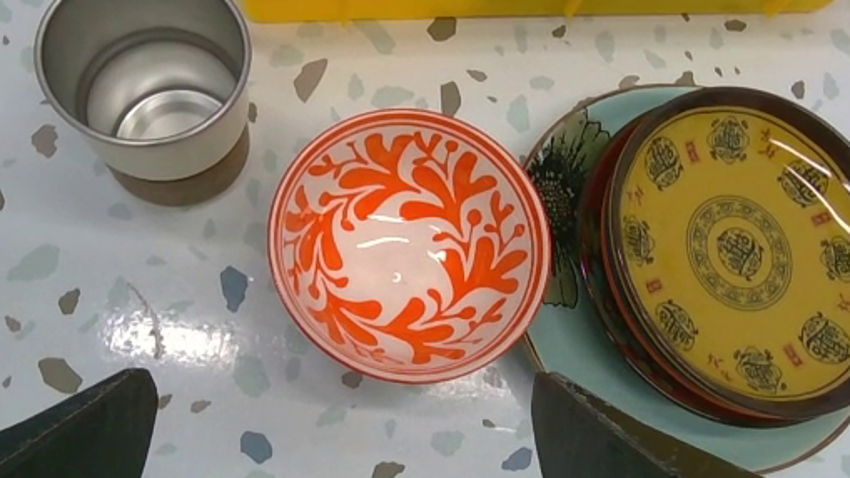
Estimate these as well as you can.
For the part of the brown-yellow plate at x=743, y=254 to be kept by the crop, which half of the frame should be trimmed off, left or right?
Left

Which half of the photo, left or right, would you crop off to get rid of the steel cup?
Left

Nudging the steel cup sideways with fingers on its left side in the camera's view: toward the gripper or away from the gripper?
Toward the gripper

